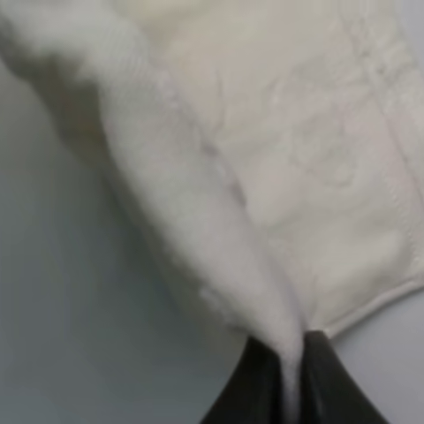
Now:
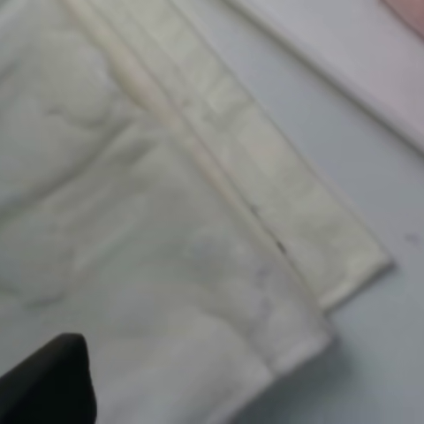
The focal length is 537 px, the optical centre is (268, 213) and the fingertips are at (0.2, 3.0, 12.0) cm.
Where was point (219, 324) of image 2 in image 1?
[349, 227]
